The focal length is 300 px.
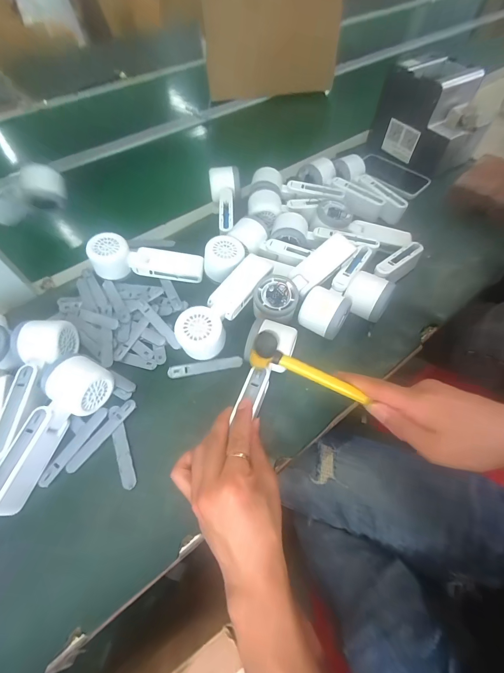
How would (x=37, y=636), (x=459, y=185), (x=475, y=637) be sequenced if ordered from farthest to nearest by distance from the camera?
(x=459, y=185) > (x=475, y=637) > (x=37, y=636)

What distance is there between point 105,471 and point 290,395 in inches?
8.60

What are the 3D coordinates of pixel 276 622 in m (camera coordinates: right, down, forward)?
(0.020, 0.225, 0.240)

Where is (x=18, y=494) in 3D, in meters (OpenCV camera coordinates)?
(-0.233, 0.158, 0.305)

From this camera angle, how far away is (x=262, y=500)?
0.274 m

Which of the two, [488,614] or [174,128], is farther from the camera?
[174,128]

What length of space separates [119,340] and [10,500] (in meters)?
0.196

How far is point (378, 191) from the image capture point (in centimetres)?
53.9

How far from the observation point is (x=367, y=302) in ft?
1.346

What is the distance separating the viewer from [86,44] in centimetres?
168.1

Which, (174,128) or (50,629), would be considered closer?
(50,629)

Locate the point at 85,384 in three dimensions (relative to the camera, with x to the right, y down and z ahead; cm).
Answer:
(-18.4, 5.4, 33.7)

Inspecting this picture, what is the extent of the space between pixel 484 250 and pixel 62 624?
74.9cm

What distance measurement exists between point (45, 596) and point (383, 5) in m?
2.127

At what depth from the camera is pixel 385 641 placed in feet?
1.083

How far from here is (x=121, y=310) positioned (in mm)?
421

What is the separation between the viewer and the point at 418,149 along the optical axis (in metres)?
0.607

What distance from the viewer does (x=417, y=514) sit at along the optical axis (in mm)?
394

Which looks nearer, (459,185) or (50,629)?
(50,629)

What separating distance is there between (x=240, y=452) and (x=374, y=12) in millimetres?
1898

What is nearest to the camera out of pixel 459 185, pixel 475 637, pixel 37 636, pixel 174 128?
pixel 37 636

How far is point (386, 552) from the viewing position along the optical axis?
39.5cm

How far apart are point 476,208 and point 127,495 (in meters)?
0.691
